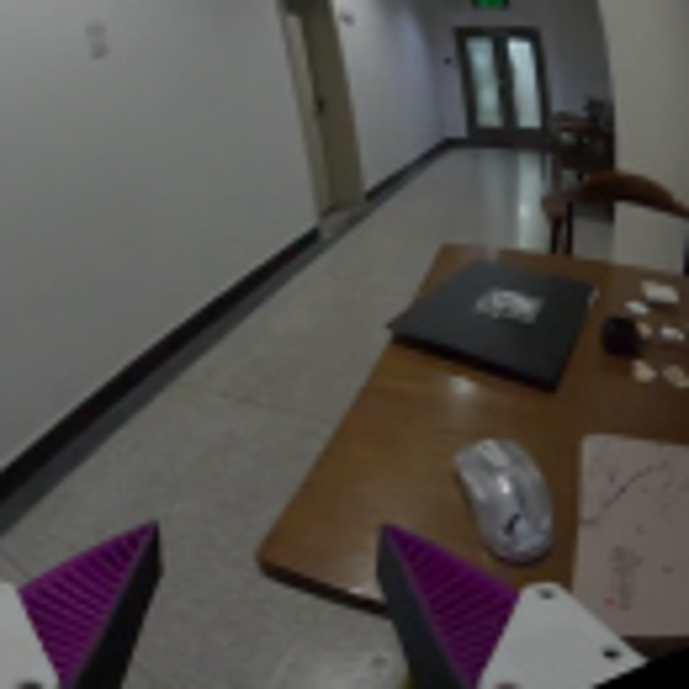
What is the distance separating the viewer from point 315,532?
1.171 feet

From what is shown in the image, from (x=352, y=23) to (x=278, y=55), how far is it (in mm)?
1492

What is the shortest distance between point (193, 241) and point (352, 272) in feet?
3.31

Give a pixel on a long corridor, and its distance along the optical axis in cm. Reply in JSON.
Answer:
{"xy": [389, 92], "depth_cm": 434.4}

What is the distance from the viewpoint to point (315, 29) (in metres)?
3.13

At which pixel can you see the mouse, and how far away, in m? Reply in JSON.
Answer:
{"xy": [506, 495], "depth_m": 0.341}

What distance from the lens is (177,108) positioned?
185.6 centimetres

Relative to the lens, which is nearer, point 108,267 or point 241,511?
point 241,511

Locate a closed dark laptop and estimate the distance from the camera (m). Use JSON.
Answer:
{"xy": [506, 310], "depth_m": 0.623}

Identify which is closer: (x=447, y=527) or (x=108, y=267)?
(x=447, y=527)

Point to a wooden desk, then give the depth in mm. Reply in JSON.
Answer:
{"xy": [405, 453], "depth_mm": 430}

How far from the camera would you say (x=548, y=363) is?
0.51 m

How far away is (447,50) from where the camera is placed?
569.0 centimetres

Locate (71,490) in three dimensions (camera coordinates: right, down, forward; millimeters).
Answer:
(-961, 524, 1394)

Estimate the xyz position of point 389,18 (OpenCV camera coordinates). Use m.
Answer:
(0.667, -3.584, 4.172)

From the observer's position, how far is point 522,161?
5657 millimetres

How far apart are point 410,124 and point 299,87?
2460 millimetres

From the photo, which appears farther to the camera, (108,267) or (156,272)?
(156,272)

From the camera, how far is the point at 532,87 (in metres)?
5.52

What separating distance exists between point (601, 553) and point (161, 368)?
2041mm

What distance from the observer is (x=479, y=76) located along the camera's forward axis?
575.2cm
